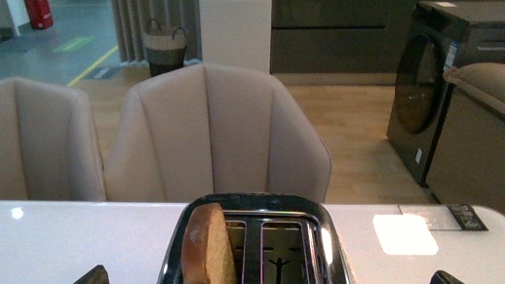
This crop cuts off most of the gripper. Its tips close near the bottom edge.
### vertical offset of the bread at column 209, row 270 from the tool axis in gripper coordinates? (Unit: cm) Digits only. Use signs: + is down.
11.8

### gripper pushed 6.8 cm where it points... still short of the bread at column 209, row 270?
yes

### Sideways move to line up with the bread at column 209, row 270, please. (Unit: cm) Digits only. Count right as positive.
-2.8

